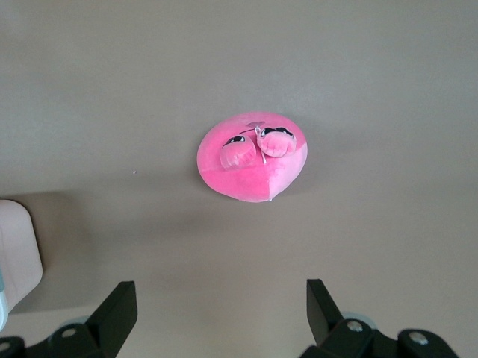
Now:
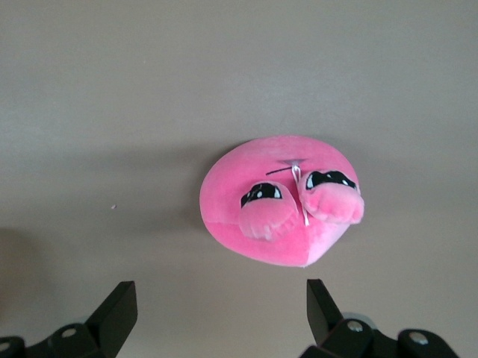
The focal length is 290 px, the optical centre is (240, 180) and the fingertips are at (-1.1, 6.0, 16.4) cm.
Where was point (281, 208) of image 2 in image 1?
[244, 145]
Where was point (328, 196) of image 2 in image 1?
[272, 138]
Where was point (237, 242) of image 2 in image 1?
[222, 181]
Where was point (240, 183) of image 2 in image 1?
[222, 140]
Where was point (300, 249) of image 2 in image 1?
[263, 181]
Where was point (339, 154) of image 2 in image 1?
[290, 122]
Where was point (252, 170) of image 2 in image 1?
[230, 132]
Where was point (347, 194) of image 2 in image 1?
[283, 136]
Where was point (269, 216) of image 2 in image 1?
[236, 150]
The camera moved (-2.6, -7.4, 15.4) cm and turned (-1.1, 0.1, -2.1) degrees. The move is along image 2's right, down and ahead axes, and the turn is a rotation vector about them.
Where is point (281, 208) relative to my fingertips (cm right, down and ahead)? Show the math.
In image 1: (244, 145)
Lens distortion: small
Corrected for the turn = (244, 145) rotated by (1.1, -0.1, 2.1) degrees = (245, 140)
Parallax in y = 140 - 208 = -68 px
Pixels from centre = 140 - 180 = -40 px
Depth = (focal length * move down - pixels from centre * move ahead) / parallax = (290 * (-7.4) - (-40) * 15.4) / (-68) = (-2146 - (-616)) / (-68) = -1530 / (-68) = 22.5 cm
Right of the camera = (x - centre x) * depth / focal length = (281 - 240) * 22.5 / 290 = 3.2 cm
Down from the camera = (y - centre y) * depth / focal length = (208 - 180) * 22.5 / 290 = 2.2 cm
From the fingertips = (right, down, depth) - fingertips = (3.2, 2.2, 22.5) - (-1.1, 6.0, 16.4) = (4.3, -3.8, 6.1) cm
Between the fingers? no
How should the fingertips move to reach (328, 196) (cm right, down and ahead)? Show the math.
In image 1: (272, 138)
Lens distortion: small
Corrected for the turn = (272, 138) rotated by (1.1, -0.1, 2.1) degrees = (273, 134)
Parallax in y = 134 - 196 = -62 px
Pixels from centre = 134 - 180 = -46 px
Depth = (focal length * move down - pixels from centre * move ahead) / parallax = (290 * (-7.4) - (-46) * 15.4) / (-62) = (-2146 - (-708.4)) / (-62) = -1437.6 / (-62) = 23.2 cm
Right of the camera = (x - centre x) * depth / focal length = (328 - 240) * 23.2 / 290 = 7.0 cm
Down from the camera = (y - centre y) * depth / focal length = (196 - 180) * 23.2 / 290 = 1.3 cm
From the fingertips = (right, down, depth) - fingertips = (7.0, 1.3, 23.2) - (-1.1, 6.0, 16.4) = (8.1, -4.7, 6.8) cm
Between the fingers? no
